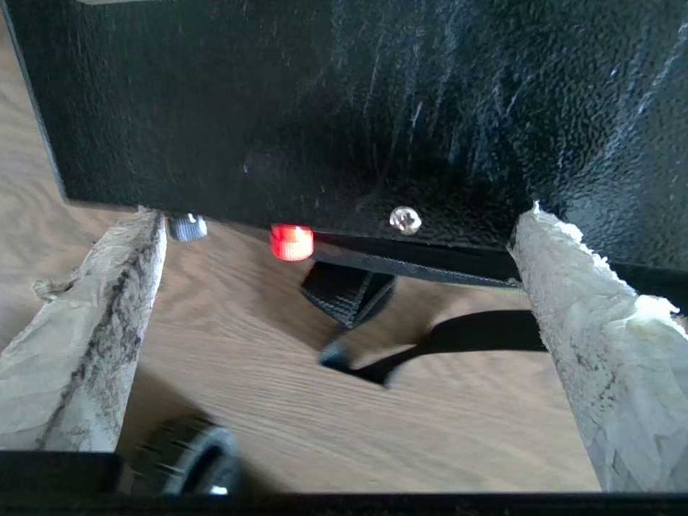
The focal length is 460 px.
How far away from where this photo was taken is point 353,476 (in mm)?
445

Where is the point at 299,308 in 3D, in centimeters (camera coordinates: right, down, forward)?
(-3.5, 3.9, 35.4)

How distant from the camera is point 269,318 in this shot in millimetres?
369

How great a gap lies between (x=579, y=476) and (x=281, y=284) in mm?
270

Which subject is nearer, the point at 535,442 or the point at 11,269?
the point at 535,442

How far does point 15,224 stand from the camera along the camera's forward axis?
40.0cm

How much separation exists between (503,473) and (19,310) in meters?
0.50

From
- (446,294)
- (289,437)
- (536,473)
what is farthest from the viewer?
(289,437)

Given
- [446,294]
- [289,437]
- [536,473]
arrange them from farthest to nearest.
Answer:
[289,437] > [536,473] > [446,294]

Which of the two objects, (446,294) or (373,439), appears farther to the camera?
(373,439)

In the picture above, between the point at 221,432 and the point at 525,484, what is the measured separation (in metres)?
0.28

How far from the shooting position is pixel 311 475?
46.4cm

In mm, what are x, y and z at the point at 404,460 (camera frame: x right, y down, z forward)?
(52, 179, 411)

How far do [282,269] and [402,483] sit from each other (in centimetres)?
23.9

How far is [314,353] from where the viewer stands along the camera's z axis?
37.5cm

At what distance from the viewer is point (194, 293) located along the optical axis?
0.38 metres

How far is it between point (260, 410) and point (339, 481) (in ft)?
0.36

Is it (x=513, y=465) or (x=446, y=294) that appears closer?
(x=446, y=294)

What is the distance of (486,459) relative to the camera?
381 mm

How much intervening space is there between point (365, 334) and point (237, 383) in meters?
0.15

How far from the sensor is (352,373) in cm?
37.5

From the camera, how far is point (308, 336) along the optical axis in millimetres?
367

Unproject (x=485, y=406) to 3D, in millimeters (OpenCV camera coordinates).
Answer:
(105, 111, 354)
